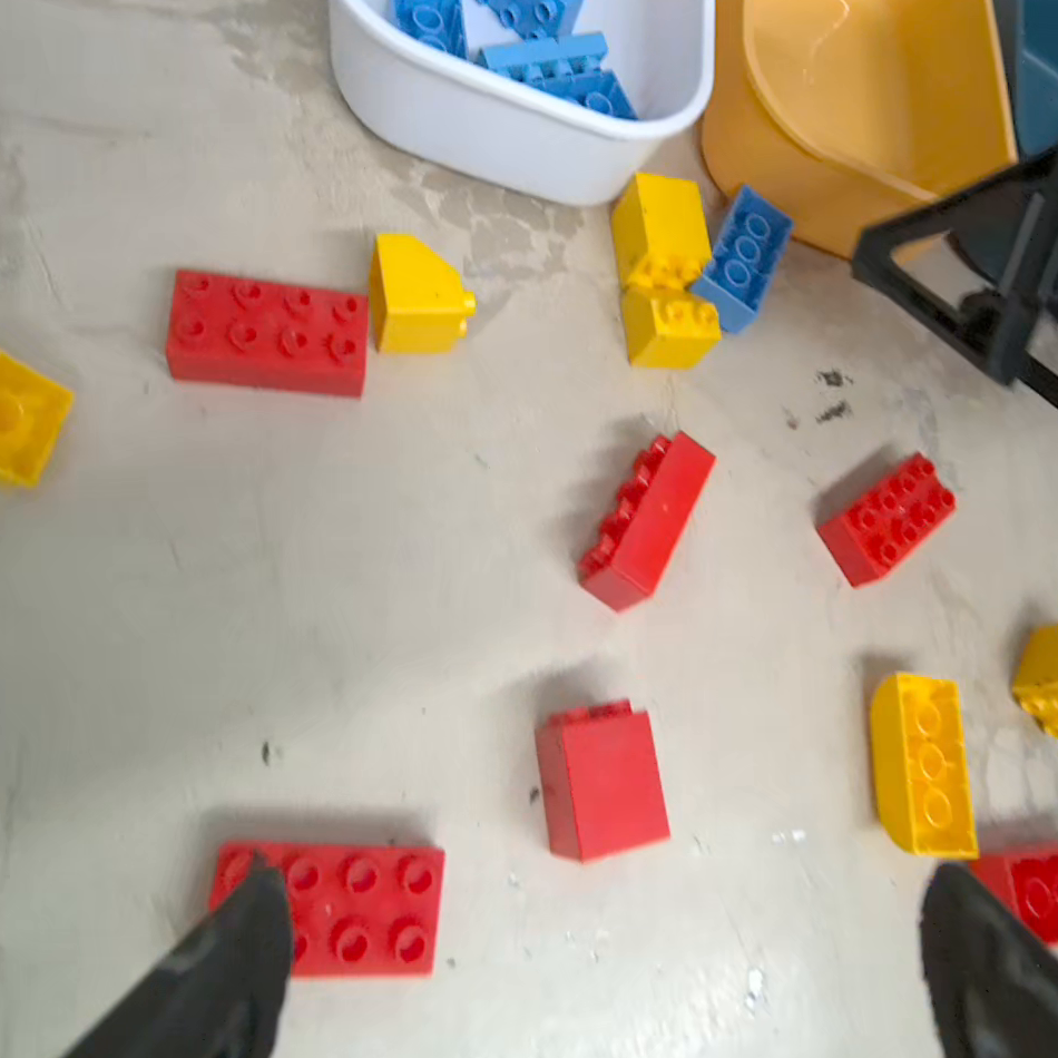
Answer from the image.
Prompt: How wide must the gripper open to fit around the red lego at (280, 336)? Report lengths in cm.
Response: 3.5 centimetres.

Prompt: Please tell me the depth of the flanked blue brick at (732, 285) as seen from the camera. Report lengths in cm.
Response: 34.7 centimetres.

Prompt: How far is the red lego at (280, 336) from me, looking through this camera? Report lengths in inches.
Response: 10.2 inches.

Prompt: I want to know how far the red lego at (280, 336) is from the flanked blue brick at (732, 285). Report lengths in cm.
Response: 19.5 centimetres.

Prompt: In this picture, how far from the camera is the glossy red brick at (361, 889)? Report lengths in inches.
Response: 8.6 inches.

